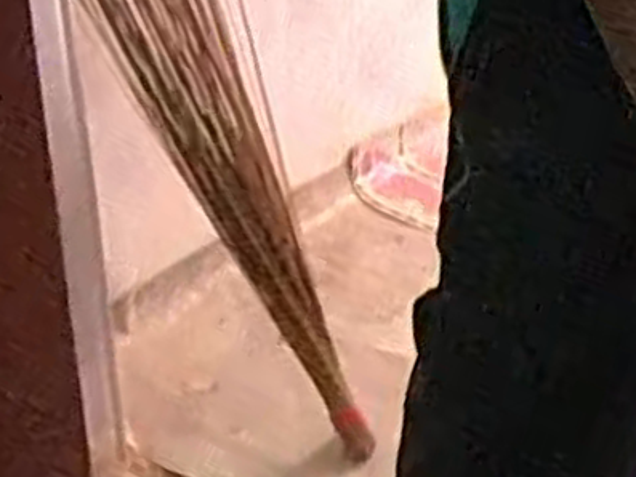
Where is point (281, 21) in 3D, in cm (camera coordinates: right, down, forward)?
(-5.0, -29.4, 155.0)

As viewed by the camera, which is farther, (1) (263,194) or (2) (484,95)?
(1) (263,194)

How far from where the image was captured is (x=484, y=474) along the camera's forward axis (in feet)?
2.471

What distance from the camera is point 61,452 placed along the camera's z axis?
115.4 cm

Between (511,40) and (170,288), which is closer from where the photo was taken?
(511,40)

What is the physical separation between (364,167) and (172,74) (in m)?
0.731

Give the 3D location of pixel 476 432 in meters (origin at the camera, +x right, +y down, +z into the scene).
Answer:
(0.102, 0.125, 0.744)

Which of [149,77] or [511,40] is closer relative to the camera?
[511,40]

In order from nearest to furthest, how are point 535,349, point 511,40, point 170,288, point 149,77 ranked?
point 511,40 → point 535,349 → point 149,77 → point 170,288

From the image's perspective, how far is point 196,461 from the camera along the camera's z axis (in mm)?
1326

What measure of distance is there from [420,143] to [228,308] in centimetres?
56.4

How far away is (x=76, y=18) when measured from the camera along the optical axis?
1.082 meters

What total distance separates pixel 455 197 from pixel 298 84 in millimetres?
1081

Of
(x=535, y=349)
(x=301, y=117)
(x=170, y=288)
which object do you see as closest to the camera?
(x=535, y=349)

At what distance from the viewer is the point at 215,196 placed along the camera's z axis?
120.5 centimetres

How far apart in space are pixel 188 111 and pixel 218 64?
0.063m

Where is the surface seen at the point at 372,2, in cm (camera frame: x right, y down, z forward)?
(8.2, -35.9, 172.7)

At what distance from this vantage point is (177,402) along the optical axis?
140.7cm

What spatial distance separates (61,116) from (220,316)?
1.814 feet

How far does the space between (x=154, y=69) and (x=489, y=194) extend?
586 mm

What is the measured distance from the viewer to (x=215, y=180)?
3.967 feet

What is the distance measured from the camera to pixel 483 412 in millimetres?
740

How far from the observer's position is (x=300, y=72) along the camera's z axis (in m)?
1.766
